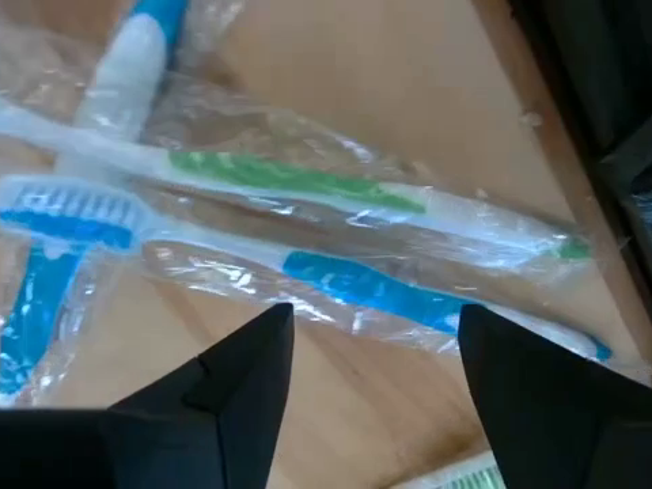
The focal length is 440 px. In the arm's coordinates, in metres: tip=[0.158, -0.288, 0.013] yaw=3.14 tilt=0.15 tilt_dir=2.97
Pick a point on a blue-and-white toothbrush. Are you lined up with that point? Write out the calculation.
Blue-and-white toothbrush: pixel (113, 110)
Going straight down, the gripper lands at: (363, 286)
Error right in the picture ≈ -0.057 m
Error up in the picture ≈ 0.050 m
Picture right, in the arm's axes = (cos(yaw), sin(yaw)) = (cos(3.14), sin(3.14)) = (-1.000, 0.002)
Picture up, in the arm's axes = (-sin(yaw), cos(yaw)) = (-0.002, -1.000)
Move = error right * picture right + error up * picture up = -0.057 * (-1.000, 0.002) + 0.050 * (-0.002, -1.000) = (0.057, -0.050) m
Target = tip + move = (0.158, -0.288) + (0.057, -0.050) = (0.215, -0.338) m
Length of the move = sqrt(0.057^2 + (-0.050)^2) = 0.076 m
Lined up (within 0.02 m)? 0.076 >= 0.02, so no
